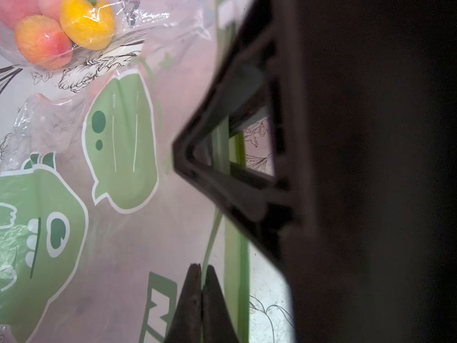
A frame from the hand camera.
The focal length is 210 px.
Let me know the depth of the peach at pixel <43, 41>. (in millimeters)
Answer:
284 millimeters
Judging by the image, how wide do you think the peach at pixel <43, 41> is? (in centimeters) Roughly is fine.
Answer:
6 centimeters
